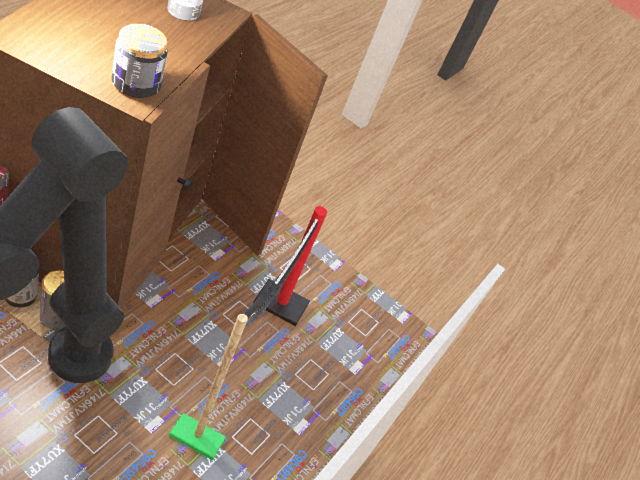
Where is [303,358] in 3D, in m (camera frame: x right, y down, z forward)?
(-0.037, 0.265, 1.735)

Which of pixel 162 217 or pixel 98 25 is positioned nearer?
pixel 98 25

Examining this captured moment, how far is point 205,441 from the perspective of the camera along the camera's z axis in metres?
1.515

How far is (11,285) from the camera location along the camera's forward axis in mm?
1151

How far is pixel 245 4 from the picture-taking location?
3790 mm

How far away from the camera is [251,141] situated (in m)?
1.741

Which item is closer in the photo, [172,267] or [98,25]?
[98,25]

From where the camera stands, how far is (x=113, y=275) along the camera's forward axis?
1555mm

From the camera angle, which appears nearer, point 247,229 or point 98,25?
point 98,25

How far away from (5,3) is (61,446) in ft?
7.903

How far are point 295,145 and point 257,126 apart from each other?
0.117m

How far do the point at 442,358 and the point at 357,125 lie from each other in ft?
3.917

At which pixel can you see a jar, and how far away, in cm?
[139, 60], 124.7 cm

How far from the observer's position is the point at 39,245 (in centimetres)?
158.0

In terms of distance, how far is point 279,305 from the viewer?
1.796m

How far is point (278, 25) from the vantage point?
3.752 meters

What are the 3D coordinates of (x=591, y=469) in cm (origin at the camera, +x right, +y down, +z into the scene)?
(88.4, 74.7, 252.9)

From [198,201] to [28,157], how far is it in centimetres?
57.4
